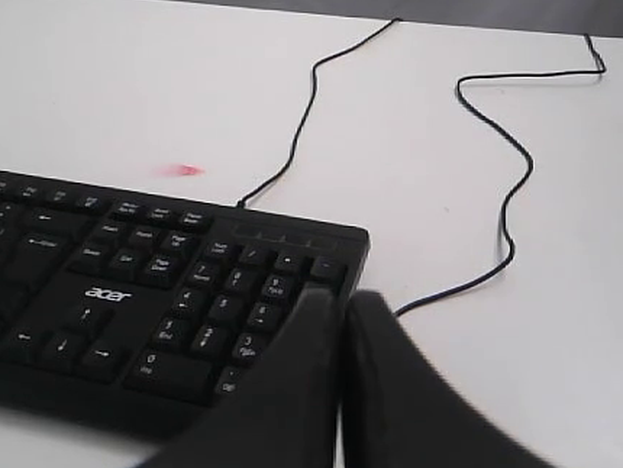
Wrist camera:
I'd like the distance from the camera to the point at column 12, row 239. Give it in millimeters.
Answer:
375 mm.
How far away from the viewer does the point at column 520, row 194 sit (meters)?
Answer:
0.452 m.
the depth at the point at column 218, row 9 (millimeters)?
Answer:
709 mm.
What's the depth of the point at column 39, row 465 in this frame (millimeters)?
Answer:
305 mm.
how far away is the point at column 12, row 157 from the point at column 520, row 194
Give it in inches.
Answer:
13.4 in.
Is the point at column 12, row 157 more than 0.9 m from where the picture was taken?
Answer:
No.
